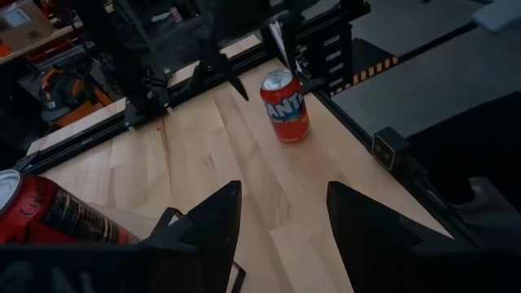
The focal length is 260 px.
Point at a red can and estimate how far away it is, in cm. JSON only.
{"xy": [49, 216], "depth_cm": 15.7}
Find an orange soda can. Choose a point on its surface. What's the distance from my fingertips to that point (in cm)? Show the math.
Where the fingertips would meet: pixel (286, 195), depth ~ 11.0 cm
Orange soda can: pixel (285, 106), depth ~ 40.4 cm
Forward = object depth - fingertip depth = 40.4 - 11.0 = 29.4 cm
Right of the fingertips ~ 2.5 cm
Down from the fingertips ~ -8.5 cm
Total distance = sqrt(forward**2 + right**2 + down**2) = sqrt(29.4**2 + 2.5**2 + (-8.5)**2) = 30.7 cm
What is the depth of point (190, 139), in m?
0.571
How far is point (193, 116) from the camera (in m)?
0.626
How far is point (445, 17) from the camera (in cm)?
198.9
